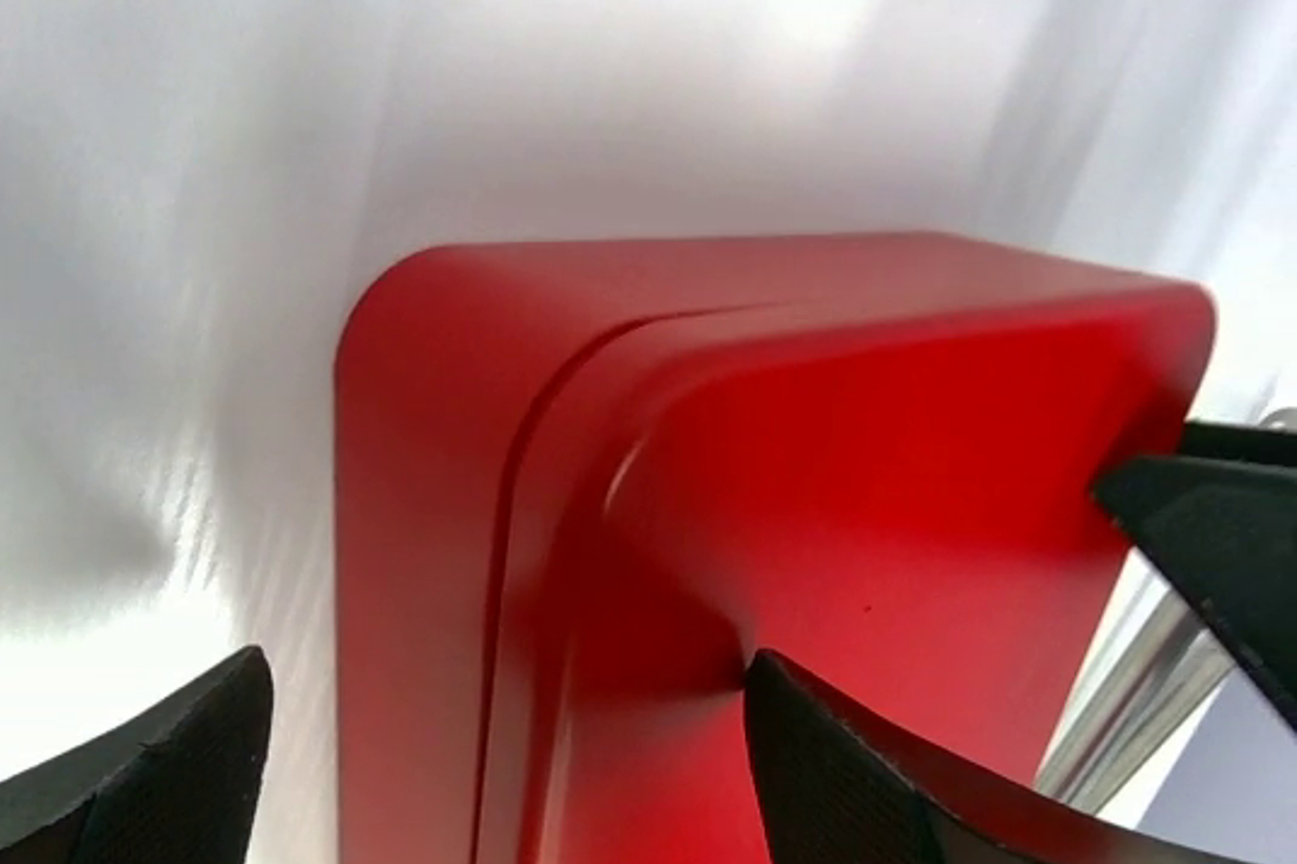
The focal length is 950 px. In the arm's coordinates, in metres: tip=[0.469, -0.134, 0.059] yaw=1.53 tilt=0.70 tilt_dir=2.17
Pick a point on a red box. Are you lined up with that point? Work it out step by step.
Red box: at (637, 461)
Spot straight below the gripper: (503, 673)
Gap right in the picture ≈ 0.005 m
Gap up in the picture ≈ 0.042 m
Picture right, in the arm's axes = (cos(yaw), sin(yaw)) = (cos(1.53), sin(1.53)) = (0.041, 0.999)
Picture up, in the arm's axes = (-sin(yaw), cos(yaw)) = (-0.999, 0.041)
Move = gap right × picture right + gap up × picture up = 0.005 × (0.041, 0.999) + 0.042 × (-0.999, 0.041) = (-0.042, 0.007) m
New position = tip + move = (0.469, -0.134) + (-0.042, 0.007) = (0.427, -0.127) m
Distance to move = √((-0.042)² + 0.007²) = 0.043 m
Lined up (within 0.02 m)? 0.043 ≥ 0.02, so no
